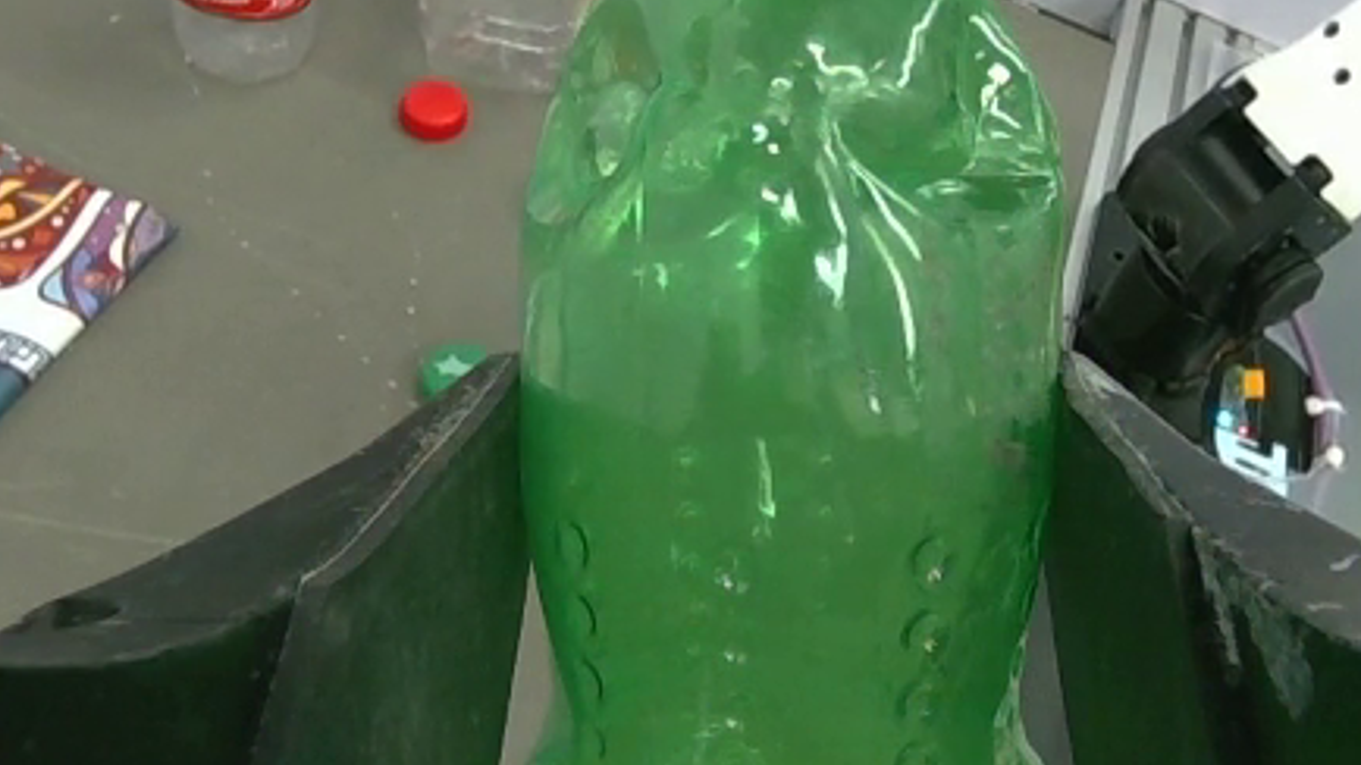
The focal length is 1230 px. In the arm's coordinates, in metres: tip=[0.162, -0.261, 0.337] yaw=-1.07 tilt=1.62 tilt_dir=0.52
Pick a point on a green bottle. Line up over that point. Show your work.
Green bottle: pixel (794, 509)
Going straight down, the gripper lands at: (785, 385)
Offset right in the picture: about -0.004 m
Offset up in the picture: about -0.031 m
Picture right, in the arm's axes = (cos(yaw), sin(yaw)) = (cos(-1.07), sin(-1.07)) = (0.480, -0.877)
Picture up, in the arm's axes = (-sin(yaw), cos(yaw)) = (0.877, 0.480)
Move = offset right * picture right + offset up * picture up = -0.004 * (0.480, -0.877) + (-0.031) * (0.877, 0.480) = (-0.029, -0.011) m
Goal = tip + move = (0.162, -0.261) + (-0.029, -0.011) = (0.133, -0.272) m
Length of the move = sqrt((-0.029)^2 + (-0.011)^2) = 0.031 m
Lined up before the move (within 0.02 m)? 0.031 >= 0.02, so no
